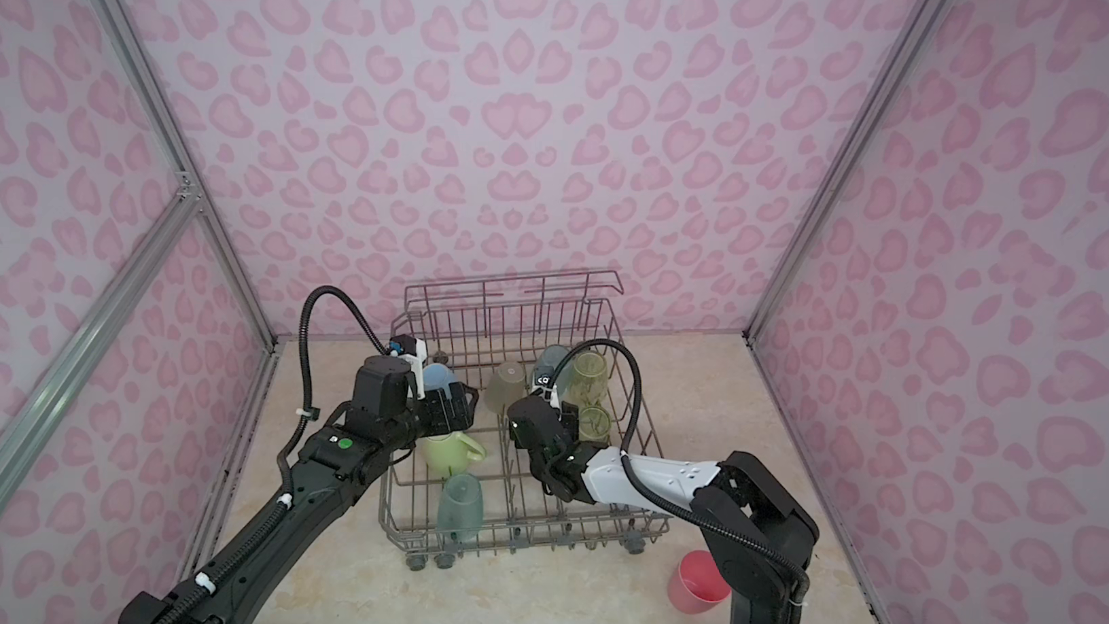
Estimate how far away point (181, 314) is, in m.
0.945
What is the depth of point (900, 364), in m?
0.848
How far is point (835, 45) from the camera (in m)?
0.797
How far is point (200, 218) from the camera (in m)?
0.980
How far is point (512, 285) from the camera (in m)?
1.154
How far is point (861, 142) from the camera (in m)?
0.877
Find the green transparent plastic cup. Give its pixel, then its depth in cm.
(589, 381), 100.5 cm
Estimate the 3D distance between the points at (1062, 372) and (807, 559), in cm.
42.6
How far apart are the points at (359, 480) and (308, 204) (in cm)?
66.4
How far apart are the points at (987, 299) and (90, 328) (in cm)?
123.6
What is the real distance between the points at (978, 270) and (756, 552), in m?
0.602
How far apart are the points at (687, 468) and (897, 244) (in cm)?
62.8
